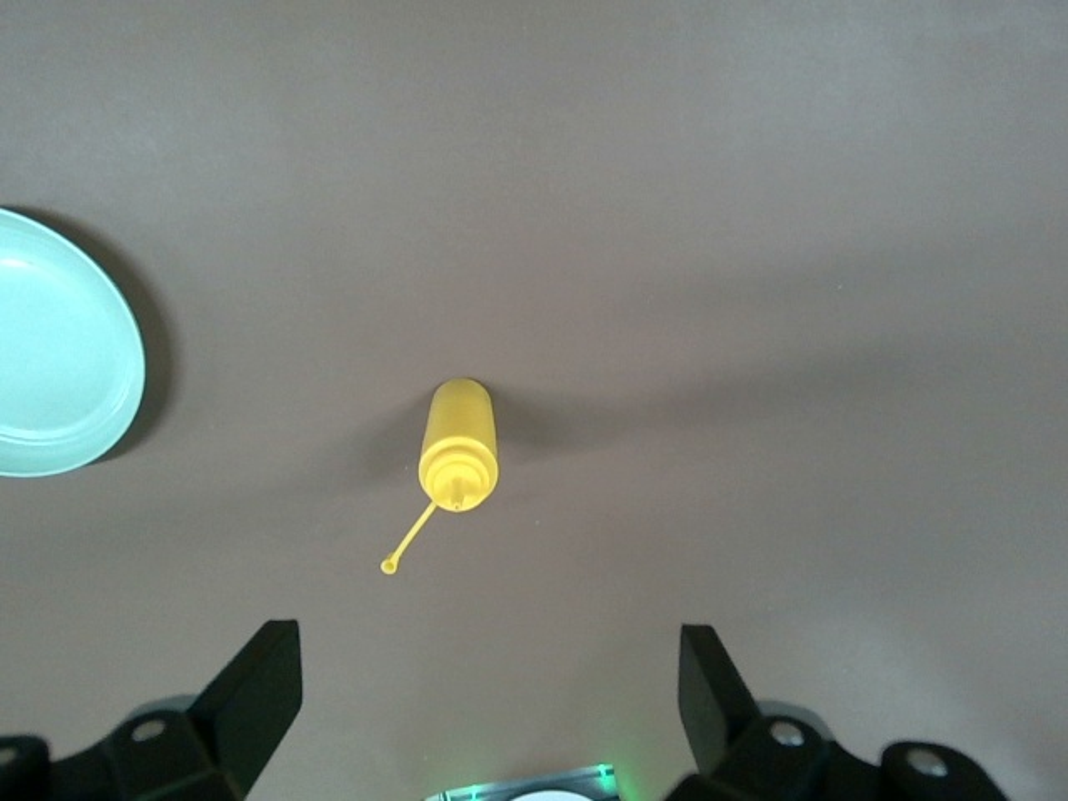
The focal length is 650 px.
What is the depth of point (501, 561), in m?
0.57
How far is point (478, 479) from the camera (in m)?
0.37
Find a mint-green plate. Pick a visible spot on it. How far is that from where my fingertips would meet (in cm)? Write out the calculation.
Where the fingertips would meet: at (495, 638), depth ≈ 16.4 cm
Mint-green plate: at (72, 354), depth ≈ 47.8 cm
Ahead = object depth − fingertip depth = 47.8 − 16.4 = 31.4 cm
Right of the fingertips ≈ -33.7 cm
Down from the fingertips ≈ -9.6 cm
Total distance = √(ahead² + right² + down²) = √(31.4² + (-33.7)² + (-9.6)²) = 47.1 cm
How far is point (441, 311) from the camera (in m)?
0.50
